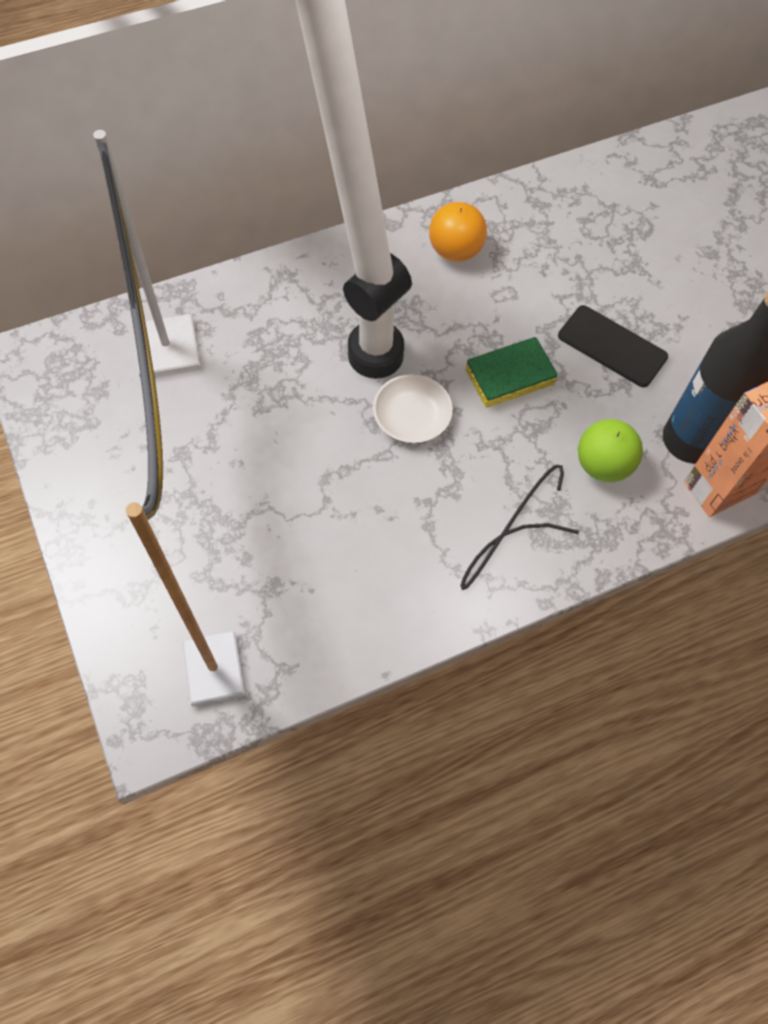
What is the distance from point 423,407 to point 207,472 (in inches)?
11.49

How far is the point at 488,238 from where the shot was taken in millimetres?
1364

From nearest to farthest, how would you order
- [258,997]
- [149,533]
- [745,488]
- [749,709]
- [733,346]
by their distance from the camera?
1. [149,533]
2. [733,346]
3. [745,488]
4. [258,997]
5. [749,709]

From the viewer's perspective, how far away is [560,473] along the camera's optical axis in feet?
3.92

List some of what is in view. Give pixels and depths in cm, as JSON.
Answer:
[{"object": "sponge", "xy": [511, 372], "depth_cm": 123.6}]

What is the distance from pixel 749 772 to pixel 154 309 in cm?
147.2

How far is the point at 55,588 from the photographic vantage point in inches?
44.01

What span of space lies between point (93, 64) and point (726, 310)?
2.914 ft

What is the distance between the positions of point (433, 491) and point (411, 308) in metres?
0.28

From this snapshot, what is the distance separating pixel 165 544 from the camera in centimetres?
114.5

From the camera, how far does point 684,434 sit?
116.9 cm

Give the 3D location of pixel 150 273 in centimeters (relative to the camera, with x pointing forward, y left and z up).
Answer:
(147.3, 36.6, 37.4)

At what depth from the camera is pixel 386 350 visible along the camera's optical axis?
1228mm

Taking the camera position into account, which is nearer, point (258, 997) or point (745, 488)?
point (745, 488)

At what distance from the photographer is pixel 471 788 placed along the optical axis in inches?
73.56

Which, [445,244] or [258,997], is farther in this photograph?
[258,997]

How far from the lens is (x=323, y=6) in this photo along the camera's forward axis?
837mm

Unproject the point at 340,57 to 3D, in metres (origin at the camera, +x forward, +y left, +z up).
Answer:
(0.879, 0.041, 0.425)
